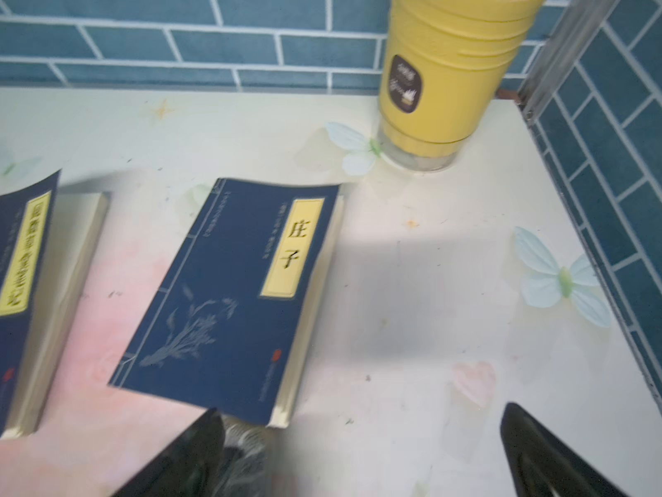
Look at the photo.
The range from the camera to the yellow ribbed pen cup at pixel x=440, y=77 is 22.3 centimeters.
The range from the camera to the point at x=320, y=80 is 38.6 centimeters.
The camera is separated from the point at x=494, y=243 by 28.0 centimeters.
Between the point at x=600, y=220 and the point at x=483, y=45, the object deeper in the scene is the point at x=600, y=220.
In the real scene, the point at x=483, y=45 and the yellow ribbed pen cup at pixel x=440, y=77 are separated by 3.4 centimeters, point to point.
